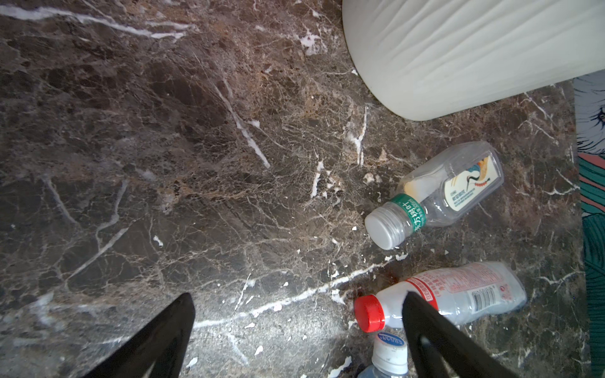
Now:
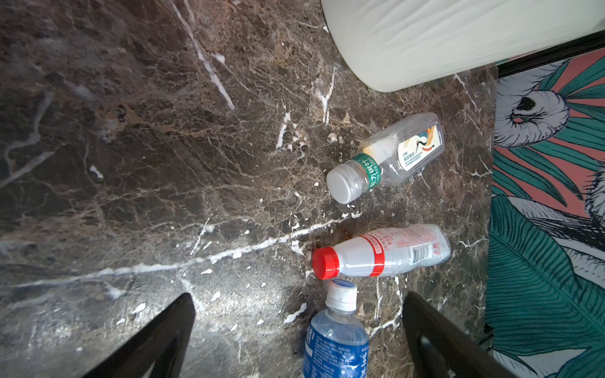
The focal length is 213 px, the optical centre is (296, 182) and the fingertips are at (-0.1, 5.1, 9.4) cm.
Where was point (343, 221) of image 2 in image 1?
[387, 265]
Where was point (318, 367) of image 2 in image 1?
out of view
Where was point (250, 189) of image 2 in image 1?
[287, 241]
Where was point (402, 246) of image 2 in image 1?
[458, 291]
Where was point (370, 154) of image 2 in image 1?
[411, 195]
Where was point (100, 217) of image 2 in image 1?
[161, 280]
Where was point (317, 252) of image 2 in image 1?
[359, 301]
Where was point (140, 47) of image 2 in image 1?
[190, 129]
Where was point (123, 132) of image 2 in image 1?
[177, 203]
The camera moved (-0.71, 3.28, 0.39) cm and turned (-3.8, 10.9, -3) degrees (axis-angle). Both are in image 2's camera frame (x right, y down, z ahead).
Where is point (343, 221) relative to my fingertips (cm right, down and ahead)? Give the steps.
Same point in image 1: (387, 265)
Lens distortion: small, but non-square pixels can throw off triangulation
Depth by eye ≈ 27.3 cm
Right of the camera ≈ 6.0 cm
Down from the camera ≈ 4.7 cm
Offset = (right, down, depth) - fingertips = (6.0, 4.7, 27.3) - (-0.1, 5.1, 9.4) = (6.1, -0.4, 17.9) cm
Would closing now pinch that exact spot? no
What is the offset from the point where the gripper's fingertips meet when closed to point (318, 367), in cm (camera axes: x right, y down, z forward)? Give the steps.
Same point in image 1: out of view, so can't triangulate
Depth by eye ≈ 19.9 cm
Right of the camera ≈ 2.0 cm
Down from the camera ≈ 16.2 cm
Offset = (right, down, depth) - fingertips = (2.0, 16.2, 19.9) - (-0.1, 5.1, 9.4) = (2.1, 11.1, 10.5) cm
Would closing now pinch that exact spot? no
